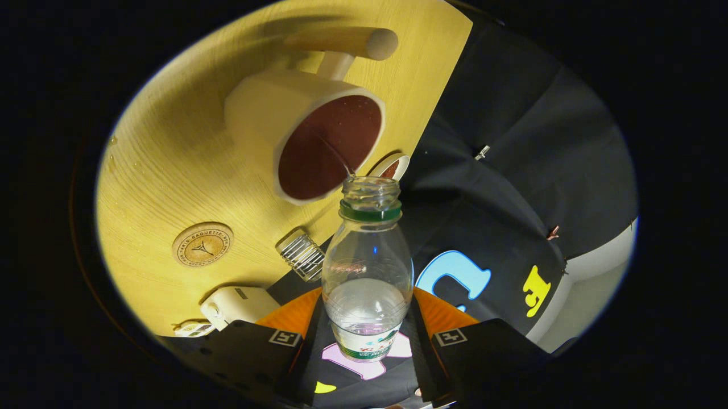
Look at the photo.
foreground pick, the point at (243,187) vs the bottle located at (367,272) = The bottle located at (367,272)
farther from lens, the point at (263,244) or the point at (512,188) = The point at (512,188)
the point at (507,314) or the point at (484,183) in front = The point at (507,314)
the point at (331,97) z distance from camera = 6.3 cm
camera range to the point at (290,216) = 31.6 cm
